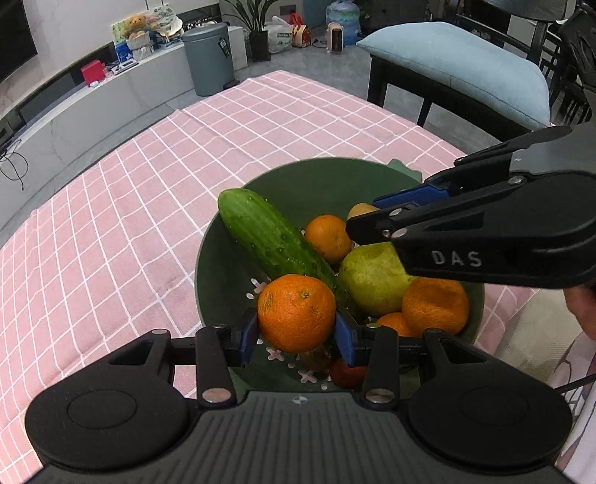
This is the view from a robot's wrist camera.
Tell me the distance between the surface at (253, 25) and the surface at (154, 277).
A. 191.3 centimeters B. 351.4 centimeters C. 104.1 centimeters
A
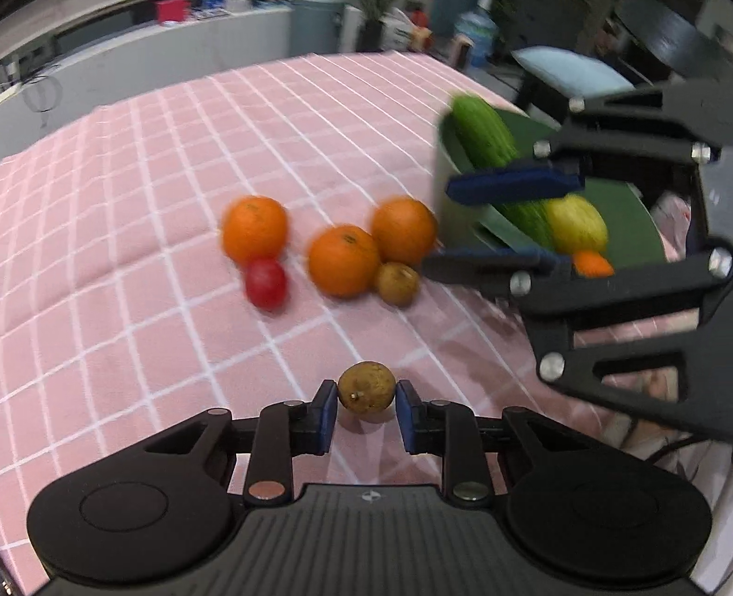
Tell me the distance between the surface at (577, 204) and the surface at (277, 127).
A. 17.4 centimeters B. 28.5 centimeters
B
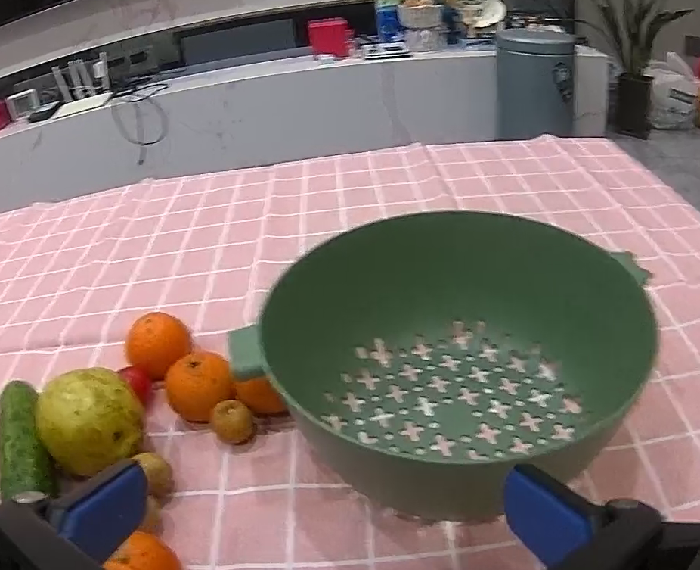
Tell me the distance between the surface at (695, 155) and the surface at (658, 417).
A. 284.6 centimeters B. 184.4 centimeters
B
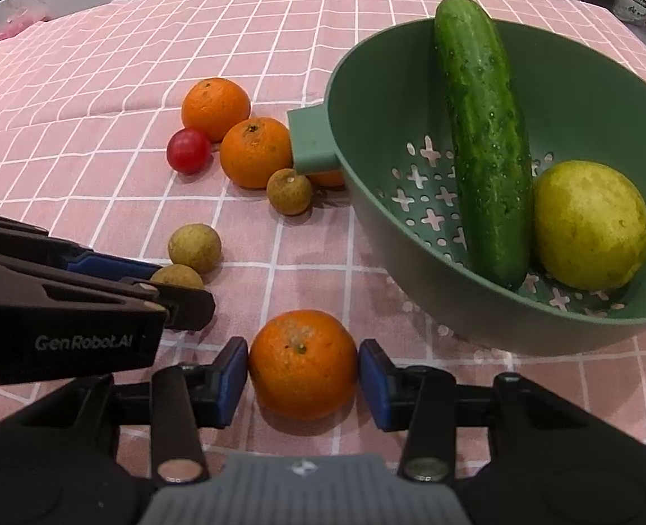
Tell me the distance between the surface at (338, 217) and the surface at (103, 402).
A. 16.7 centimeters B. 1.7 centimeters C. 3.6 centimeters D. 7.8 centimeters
A
